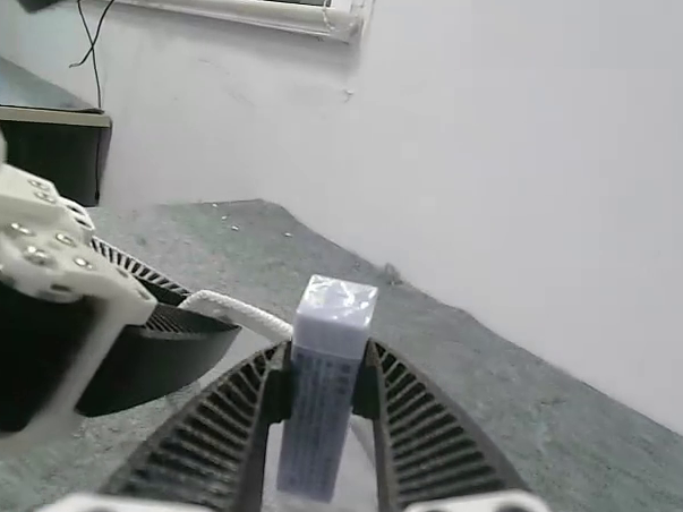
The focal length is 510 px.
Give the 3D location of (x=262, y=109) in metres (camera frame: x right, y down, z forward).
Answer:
(-0.118, -0.220, 0.767)

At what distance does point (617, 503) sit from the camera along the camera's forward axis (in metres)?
0.327

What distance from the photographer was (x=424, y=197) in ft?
1.904

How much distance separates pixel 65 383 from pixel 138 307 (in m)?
0.023

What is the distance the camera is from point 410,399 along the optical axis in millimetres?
103

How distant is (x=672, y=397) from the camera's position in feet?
1.389

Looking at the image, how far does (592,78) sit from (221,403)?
451 millimetres

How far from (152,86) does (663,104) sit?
0.882 m

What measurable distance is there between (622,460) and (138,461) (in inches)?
15.14

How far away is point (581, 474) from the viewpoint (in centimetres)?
34.5

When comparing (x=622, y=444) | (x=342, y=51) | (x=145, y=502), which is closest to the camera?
(x=145, y=502)

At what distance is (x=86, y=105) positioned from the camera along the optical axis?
47.54 inches

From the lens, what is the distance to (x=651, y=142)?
0.411 metres

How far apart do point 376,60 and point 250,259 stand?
276 mm

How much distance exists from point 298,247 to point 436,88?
9.83 inches

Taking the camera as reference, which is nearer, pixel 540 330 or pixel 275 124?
pixel 540 330

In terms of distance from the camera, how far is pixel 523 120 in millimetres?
483

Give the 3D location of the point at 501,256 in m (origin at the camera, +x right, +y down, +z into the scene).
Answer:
(0.164, 0.001, 0.521)

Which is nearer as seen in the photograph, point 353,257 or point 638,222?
point 638,222

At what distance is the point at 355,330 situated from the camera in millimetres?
116

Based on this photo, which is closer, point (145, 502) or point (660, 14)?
point (145, 502)

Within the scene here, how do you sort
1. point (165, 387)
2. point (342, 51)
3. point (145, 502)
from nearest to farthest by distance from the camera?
point (145, 502), point (165, 387), point (342, 51)

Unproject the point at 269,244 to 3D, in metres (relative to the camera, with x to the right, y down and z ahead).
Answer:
(-0.090, -0.015, 0.633)
